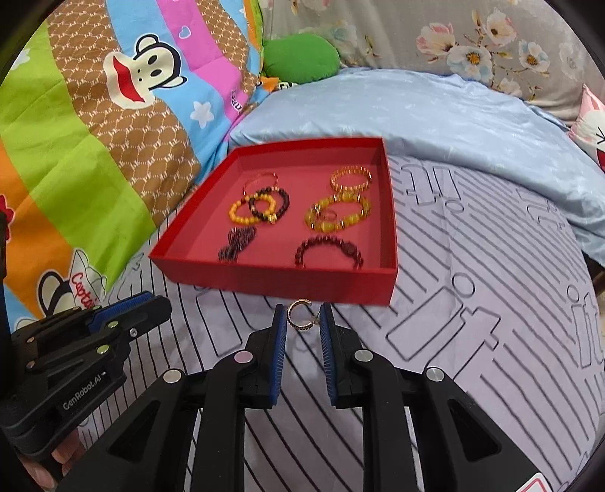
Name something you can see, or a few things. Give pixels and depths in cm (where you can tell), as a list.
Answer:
- cartoon monkey quilt (94, 132)
- light blue duvet (434, 113): 39.2 cm
- green cushion (302, 56): 70.7 cm
- red tray (280, 281): 18.6 cm

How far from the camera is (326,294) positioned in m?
0.19

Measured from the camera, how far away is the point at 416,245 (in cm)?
22.3

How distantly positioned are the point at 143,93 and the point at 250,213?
0.35m

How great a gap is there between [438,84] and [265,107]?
2.172ft

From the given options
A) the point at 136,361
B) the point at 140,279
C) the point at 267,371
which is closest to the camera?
the point at 267,371

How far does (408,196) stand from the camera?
273 mm

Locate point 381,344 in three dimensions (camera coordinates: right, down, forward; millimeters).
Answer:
(61, 71, 168)

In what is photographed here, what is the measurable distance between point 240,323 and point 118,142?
13.93 inches

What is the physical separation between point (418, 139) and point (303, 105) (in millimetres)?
328

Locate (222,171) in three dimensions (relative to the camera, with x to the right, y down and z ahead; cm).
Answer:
(-12.5, -12.9, 33.2)

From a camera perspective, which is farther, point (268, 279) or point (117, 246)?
point (117, 246)

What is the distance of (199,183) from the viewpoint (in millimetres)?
418

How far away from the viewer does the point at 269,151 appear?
35.2cm

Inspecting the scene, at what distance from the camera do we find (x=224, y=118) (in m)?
0.45

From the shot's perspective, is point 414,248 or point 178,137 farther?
point 178,137

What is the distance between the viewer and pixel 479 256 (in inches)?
7.74

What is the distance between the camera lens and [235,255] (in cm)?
25.2
